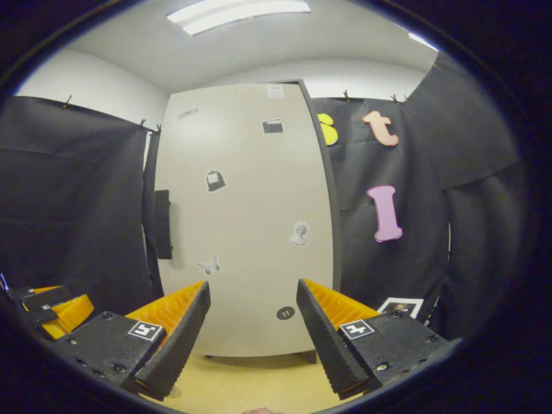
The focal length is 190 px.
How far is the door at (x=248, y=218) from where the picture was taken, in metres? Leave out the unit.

0.352

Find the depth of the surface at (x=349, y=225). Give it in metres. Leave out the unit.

0.827

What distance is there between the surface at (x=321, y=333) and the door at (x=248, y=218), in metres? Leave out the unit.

0.287

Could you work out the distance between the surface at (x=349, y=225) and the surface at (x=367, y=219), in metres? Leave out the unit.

0.096

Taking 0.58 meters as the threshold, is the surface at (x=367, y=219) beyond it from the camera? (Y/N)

Y

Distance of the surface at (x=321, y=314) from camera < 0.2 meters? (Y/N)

Y

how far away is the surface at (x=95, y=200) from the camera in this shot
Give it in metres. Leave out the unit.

0.500

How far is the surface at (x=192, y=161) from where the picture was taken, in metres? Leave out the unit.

0.349

